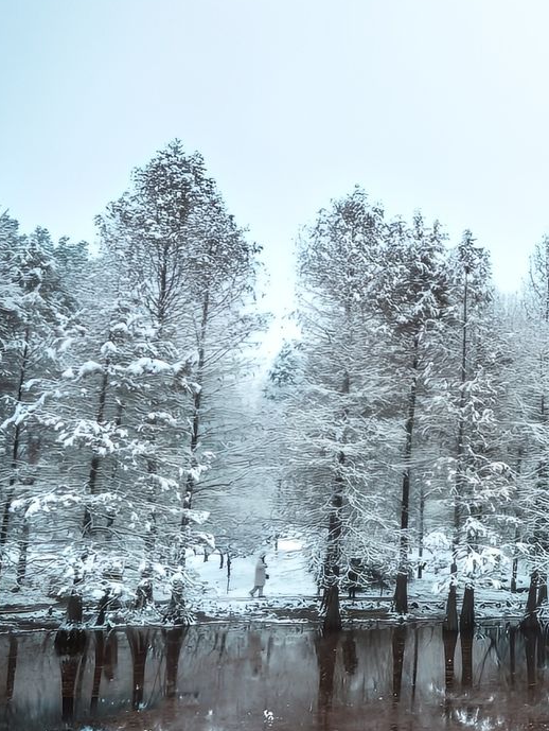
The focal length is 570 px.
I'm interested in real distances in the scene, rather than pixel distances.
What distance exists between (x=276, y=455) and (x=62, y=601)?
34.8ft

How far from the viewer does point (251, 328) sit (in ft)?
71.5

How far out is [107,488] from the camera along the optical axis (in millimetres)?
18923

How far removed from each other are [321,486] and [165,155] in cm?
1367

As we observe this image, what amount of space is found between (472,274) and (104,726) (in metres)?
19.4

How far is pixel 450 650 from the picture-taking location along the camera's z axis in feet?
61.1

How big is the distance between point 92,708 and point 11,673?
3778 mm

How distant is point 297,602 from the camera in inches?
998

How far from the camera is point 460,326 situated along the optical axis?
2288 cm

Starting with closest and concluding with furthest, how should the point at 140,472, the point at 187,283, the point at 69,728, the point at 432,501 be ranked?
the point at 69,728, the point at 140,472, the point at 187,283, the point at 432,501

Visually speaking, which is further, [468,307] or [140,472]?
[468,307]

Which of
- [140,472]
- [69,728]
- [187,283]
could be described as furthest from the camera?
[187,283]

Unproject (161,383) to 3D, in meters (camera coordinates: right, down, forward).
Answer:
(-3.90, 0.63, 19.88)

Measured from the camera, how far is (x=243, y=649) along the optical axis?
18235 millimetres

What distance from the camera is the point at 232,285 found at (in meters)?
22.2

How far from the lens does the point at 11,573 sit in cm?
2041

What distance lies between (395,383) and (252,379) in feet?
19.1

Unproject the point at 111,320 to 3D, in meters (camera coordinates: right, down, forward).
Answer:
(-5.22, -1.42, 18.54)

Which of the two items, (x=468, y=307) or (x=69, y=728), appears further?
(x=468, y=307)

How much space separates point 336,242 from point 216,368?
696cm

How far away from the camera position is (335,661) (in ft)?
55.7

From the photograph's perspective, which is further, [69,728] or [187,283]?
[187,283]

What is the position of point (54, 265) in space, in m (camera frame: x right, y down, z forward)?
(-9.97, -4.51, 26.32)
